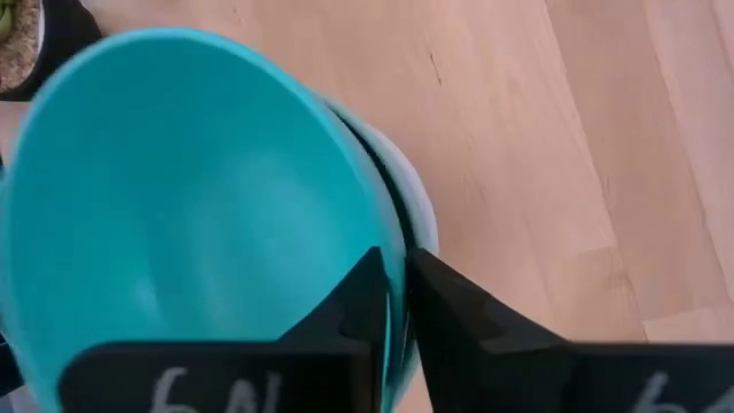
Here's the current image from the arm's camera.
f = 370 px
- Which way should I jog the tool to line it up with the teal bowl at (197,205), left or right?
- Left
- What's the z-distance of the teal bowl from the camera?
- ~155 millimetres
